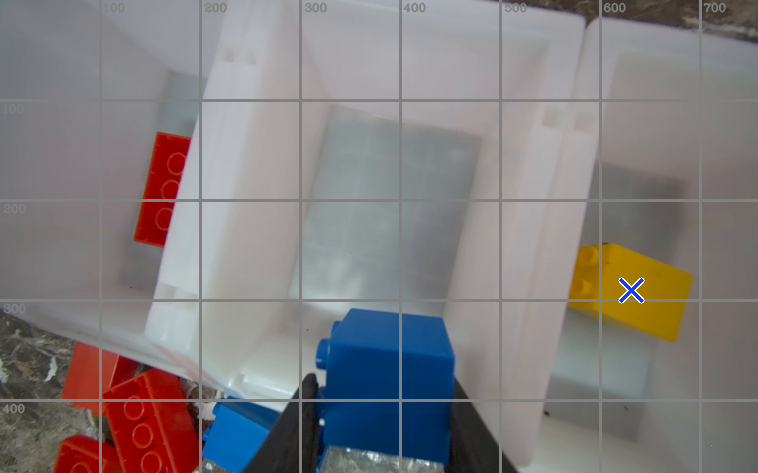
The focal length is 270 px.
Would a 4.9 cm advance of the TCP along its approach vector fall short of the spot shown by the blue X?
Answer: No
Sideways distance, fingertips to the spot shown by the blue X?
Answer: Right: 12.1 cm
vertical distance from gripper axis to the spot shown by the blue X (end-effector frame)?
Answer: Up: 1.0 cm
